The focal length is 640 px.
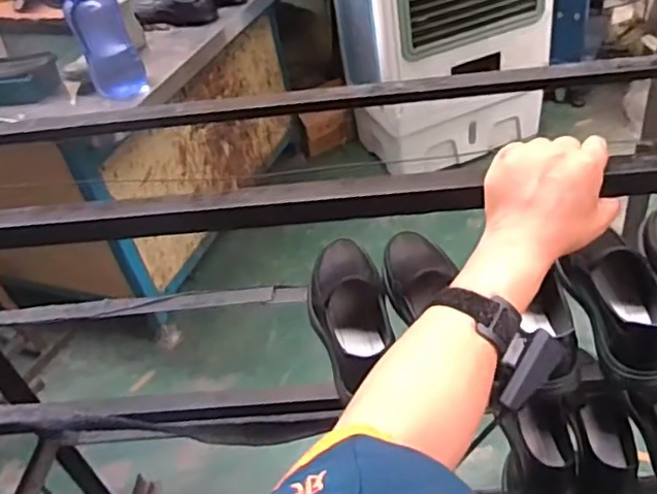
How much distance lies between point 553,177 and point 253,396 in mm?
472

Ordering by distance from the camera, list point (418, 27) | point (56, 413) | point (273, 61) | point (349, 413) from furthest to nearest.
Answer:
1. point (273, 61)
2. point (418, 27)
3. point (56, 413)
4. point (349, 413)

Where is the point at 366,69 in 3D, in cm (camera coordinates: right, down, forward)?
(13.0, -55.8, 203.6)

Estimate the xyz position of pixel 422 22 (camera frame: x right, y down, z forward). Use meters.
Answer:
(0.278, -0.646, 1.844)

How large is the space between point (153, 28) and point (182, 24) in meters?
0.068

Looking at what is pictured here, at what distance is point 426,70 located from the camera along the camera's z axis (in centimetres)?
190.6

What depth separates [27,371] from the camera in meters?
1.764

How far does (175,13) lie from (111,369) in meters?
0.914

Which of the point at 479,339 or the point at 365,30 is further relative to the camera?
the point at 365,30

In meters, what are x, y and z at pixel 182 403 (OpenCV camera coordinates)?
(-0.174, 0.191, 0.797)

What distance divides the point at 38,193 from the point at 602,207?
1.613 metres

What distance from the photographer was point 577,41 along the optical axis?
223.2cm

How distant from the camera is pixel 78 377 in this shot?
1739 mm

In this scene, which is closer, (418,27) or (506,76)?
(506,76)

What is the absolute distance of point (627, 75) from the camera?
67.2 cm

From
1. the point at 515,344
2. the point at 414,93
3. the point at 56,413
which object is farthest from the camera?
the point at 56,413

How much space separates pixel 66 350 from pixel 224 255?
50.7 cm

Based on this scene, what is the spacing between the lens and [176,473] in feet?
5.019

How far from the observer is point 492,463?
1.357 metres

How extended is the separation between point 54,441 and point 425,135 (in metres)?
1.418

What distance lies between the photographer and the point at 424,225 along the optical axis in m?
1.845

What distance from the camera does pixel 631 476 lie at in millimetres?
890

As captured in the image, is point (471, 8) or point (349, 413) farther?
point (471, 8)
